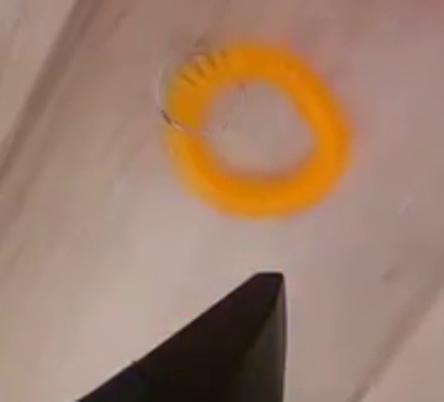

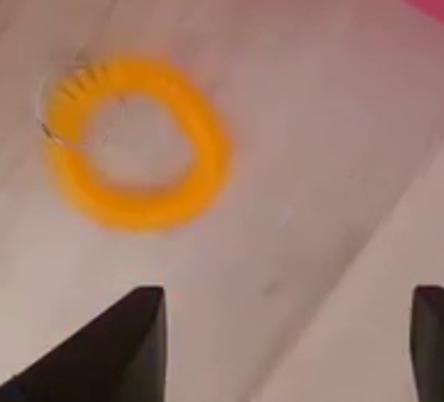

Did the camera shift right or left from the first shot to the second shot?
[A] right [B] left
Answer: [A] right
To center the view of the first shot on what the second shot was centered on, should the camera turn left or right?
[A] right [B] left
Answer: [A] right
